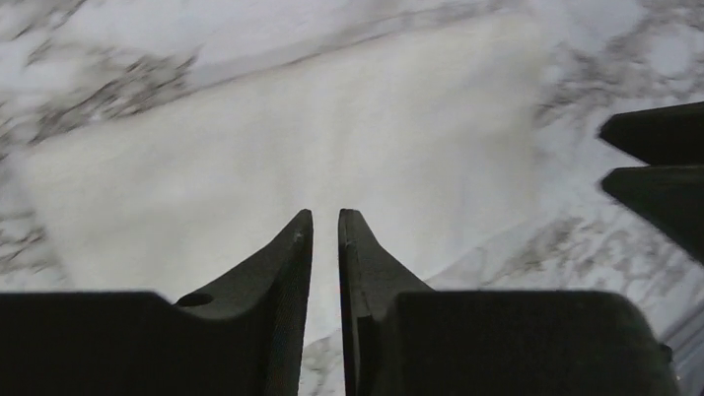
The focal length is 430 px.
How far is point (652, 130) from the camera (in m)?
0.208
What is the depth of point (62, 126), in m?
0.195
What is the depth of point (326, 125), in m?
0.258
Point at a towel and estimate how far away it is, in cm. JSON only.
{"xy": [379, 129], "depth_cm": 27.6}
